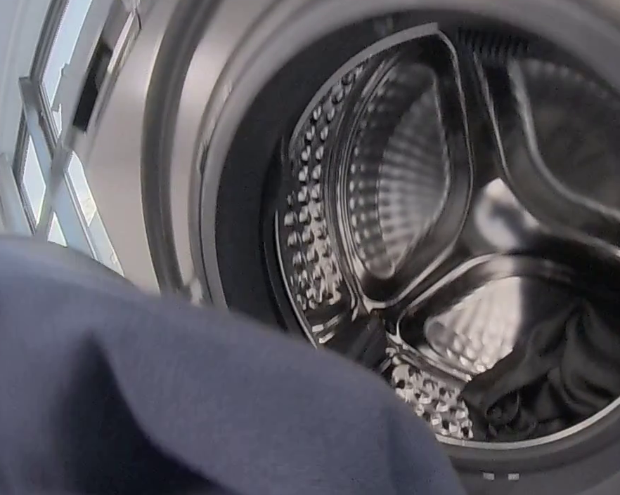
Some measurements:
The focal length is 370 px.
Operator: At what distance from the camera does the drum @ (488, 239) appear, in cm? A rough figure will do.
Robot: It's 40cm away.
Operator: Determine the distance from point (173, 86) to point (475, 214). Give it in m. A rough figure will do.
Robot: Around 0.33m.
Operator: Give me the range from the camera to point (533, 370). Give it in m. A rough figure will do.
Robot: Its depth is about 0.23m.
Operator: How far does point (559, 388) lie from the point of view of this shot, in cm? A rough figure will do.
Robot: Depth: 22cm.
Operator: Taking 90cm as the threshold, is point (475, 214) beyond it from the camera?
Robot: nope
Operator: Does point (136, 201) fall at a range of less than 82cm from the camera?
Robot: yep
